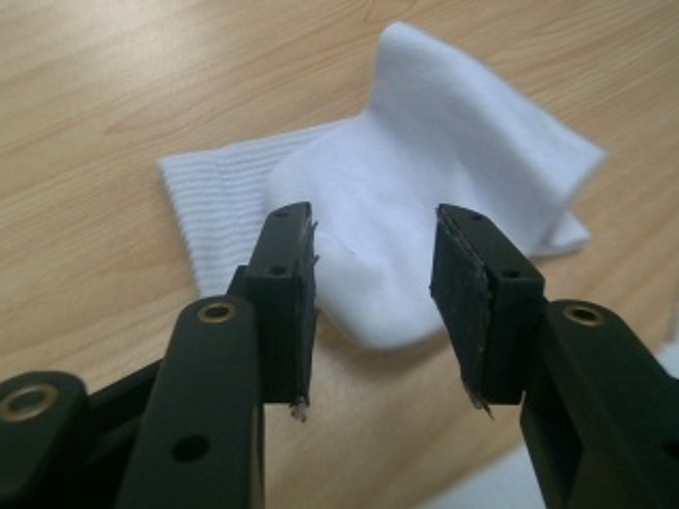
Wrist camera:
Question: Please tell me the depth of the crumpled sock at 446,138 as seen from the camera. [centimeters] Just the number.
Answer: 16.4

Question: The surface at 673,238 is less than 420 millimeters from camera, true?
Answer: Yep.

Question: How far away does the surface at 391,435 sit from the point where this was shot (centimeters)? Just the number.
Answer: 13.8

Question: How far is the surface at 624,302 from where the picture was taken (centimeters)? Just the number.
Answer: 16.3

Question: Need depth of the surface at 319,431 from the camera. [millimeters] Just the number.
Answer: 137

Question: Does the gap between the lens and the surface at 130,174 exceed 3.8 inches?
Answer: Yep.

